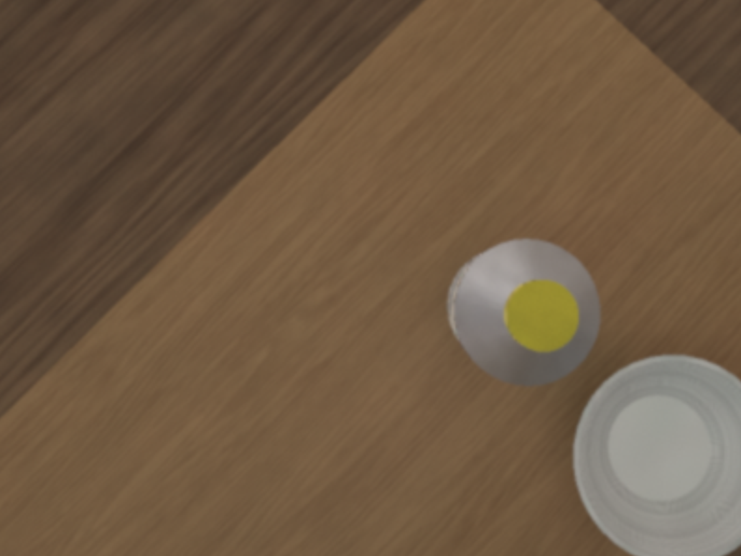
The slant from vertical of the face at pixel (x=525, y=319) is 90°.
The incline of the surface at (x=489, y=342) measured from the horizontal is 53°.
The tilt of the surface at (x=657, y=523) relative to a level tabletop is 46°.
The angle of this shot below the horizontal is 86°.
